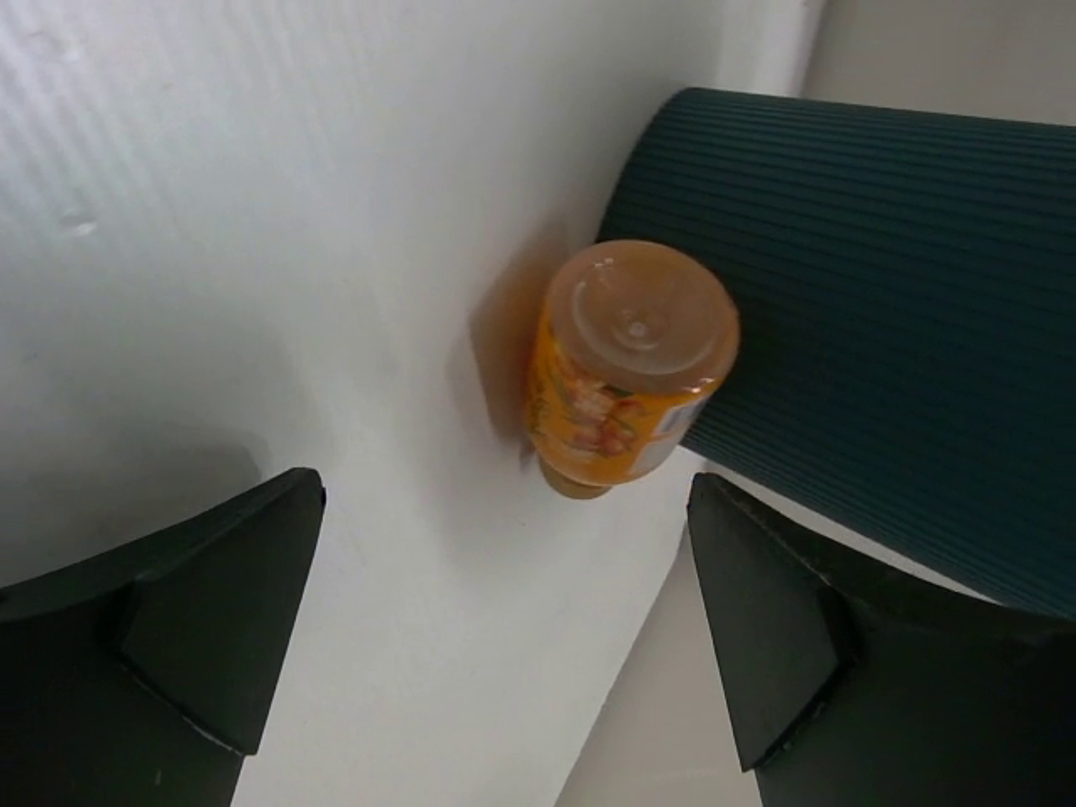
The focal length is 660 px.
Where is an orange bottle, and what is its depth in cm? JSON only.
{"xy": [636, 343], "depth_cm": 20.7}
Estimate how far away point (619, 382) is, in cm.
19.8
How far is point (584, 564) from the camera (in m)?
0.48
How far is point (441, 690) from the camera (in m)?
0.32
